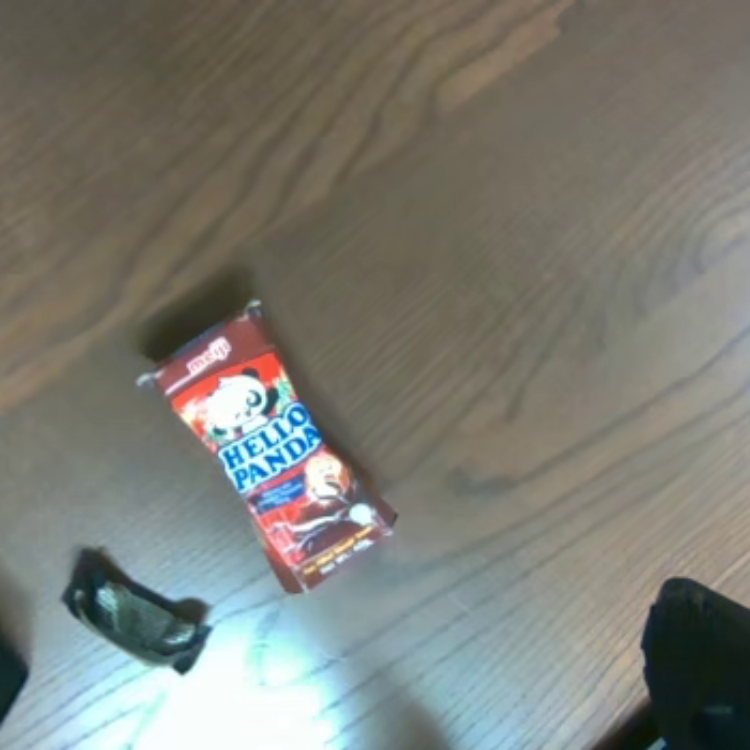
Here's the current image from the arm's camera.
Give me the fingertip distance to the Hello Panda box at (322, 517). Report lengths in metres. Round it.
0.27 m
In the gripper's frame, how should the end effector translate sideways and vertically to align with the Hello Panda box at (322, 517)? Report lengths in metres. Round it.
right 0.01 m, then down 0.14 m
